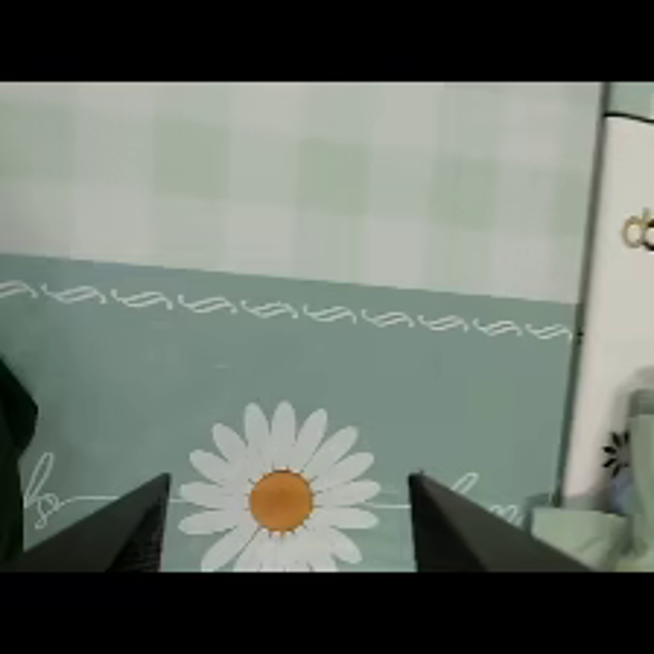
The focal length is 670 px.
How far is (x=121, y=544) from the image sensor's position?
0.151m

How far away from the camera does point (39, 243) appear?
0.355 metres

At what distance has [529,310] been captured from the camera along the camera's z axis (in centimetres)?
41.7

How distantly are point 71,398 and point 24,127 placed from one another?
14.4cm

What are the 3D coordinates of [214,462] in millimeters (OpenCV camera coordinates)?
(-40, 57, 385)

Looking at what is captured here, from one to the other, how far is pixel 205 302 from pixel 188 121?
3.88 inches

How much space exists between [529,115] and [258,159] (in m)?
0.168

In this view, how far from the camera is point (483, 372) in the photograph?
1.359 feet

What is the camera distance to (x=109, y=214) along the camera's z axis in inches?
14.20

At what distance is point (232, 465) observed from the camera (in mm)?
387

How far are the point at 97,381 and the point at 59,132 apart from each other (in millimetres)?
132

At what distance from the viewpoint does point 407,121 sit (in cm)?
38.9

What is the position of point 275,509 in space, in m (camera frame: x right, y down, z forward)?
(-0.005, 0.086, 0.396)

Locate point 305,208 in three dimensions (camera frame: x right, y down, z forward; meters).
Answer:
(0.012, -0.089, 0.382)

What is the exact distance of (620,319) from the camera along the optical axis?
42.4 centimetres

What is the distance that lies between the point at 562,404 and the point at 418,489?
276mm

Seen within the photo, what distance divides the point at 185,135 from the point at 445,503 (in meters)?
0.268

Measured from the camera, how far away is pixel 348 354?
1.297ft
